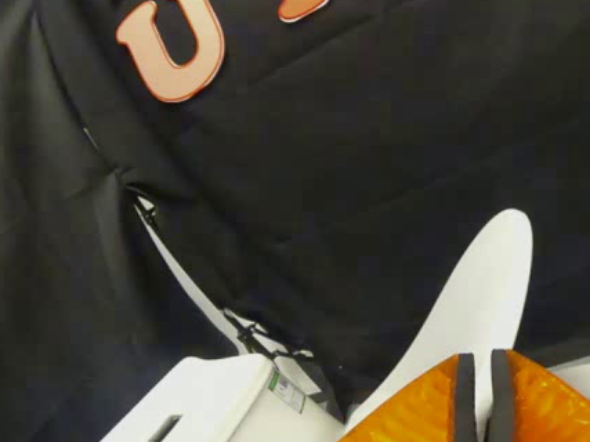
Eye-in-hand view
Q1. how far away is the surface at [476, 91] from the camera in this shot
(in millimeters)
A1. 827mm

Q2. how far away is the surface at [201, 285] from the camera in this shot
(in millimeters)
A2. 1400mm

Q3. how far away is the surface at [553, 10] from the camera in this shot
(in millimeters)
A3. 692mm

